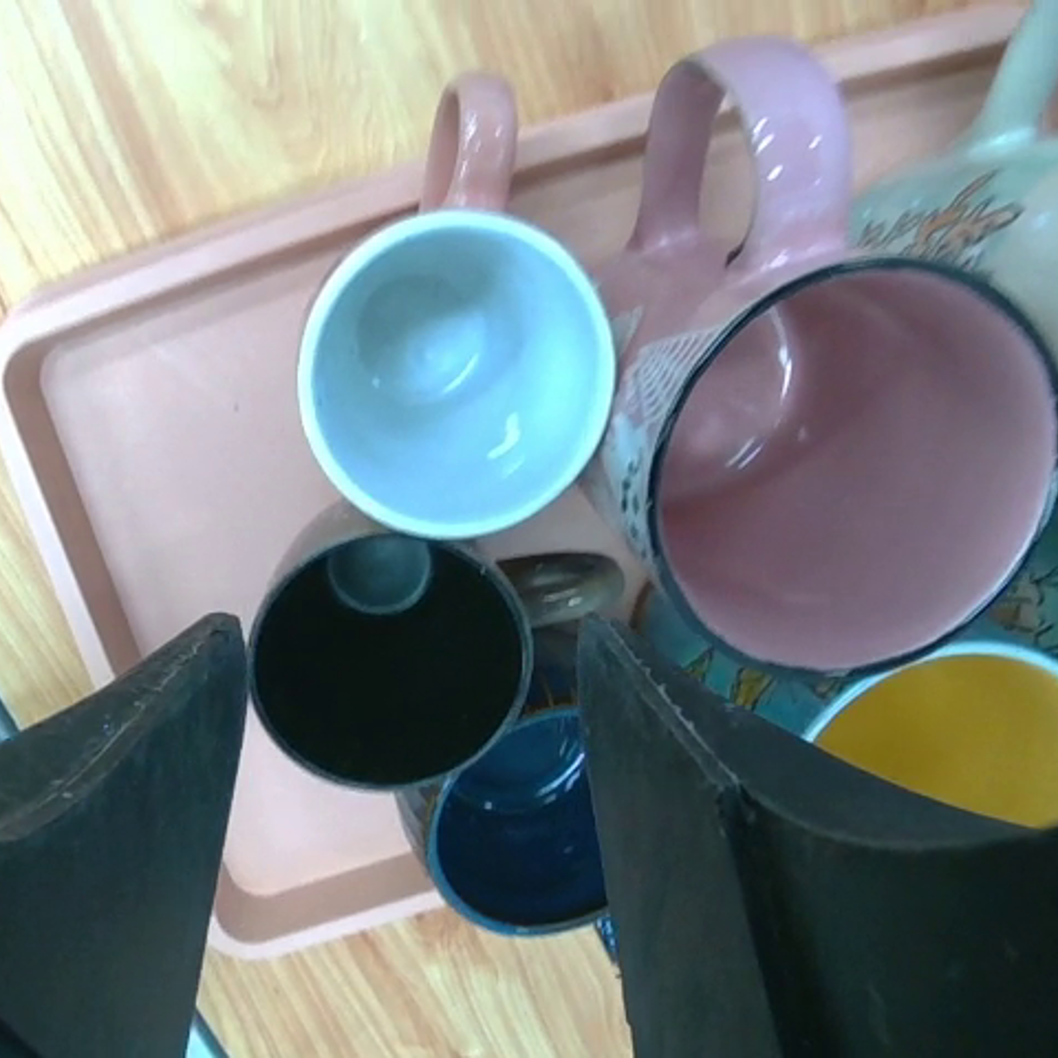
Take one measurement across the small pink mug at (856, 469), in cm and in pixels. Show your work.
True size ≈ 12.2 cm
Edge pixels: (640, 201), (973, 614)
Apparent size = √((973 − 640)² + (614 − 201)²) = 531 px
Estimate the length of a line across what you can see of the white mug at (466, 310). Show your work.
True size ≈ 6.3 cm
Edge pixels: (299, 382), (579, 262)
Apparent size = √((579 − 299)² + (382 − 262)²) = 305 px
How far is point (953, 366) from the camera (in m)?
0.205
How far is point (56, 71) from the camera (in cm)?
26.9
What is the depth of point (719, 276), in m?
0.191
